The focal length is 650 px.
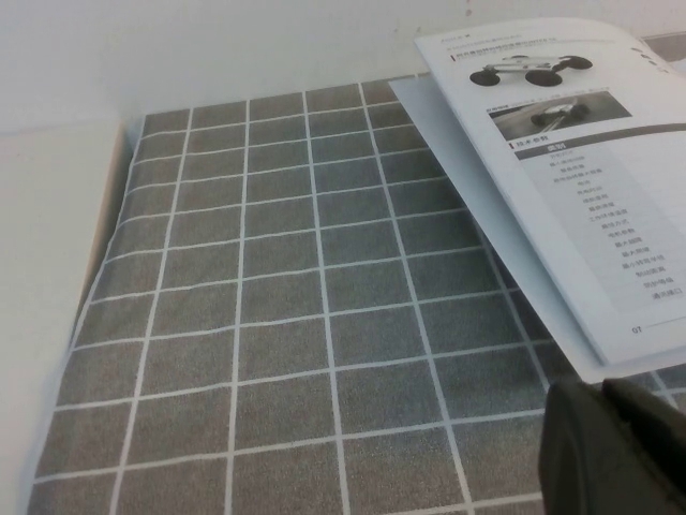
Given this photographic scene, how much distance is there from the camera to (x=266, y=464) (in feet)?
0.965

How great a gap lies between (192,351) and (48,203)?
7.93 inches

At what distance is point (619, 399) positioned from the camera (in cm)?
10.1

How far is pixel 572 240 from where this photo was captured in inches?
11.78

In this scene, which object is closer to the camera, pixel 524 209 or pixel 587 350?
pixel 587 350

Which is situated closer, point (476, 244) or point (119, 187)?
point (476, 244)

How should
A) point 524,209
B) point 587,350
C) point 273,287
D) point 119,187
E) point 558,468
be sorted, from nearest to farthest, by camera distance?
point 558,468 → point 587,350 → point 524,209 → point 273,287 → point 119,187

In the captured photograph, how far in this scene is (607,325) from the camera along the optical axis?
26.6 centimetres

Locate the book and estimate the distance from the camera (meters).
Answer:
(579, 162), 0.338 meters

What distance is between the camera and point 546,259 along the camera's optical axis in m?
0.294

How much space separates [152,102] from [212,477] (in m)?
0.367

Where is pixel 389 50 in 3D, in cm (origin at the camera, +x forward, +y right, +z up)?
(55.0, 4.3, 18.2)

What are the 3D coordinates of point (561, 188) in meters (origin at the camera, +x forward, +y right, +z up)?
(0.326, 0.111, 0.039)

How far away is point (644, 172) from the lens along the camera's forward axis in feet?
1.071

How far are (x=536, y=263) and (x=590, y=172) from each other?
0.064 meters

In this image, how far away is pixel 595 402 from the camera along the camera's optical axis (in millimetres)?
99

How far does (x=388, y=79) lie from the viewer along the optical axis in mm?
564

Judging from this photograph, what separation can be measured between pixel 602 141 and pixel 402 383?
0.169 meters
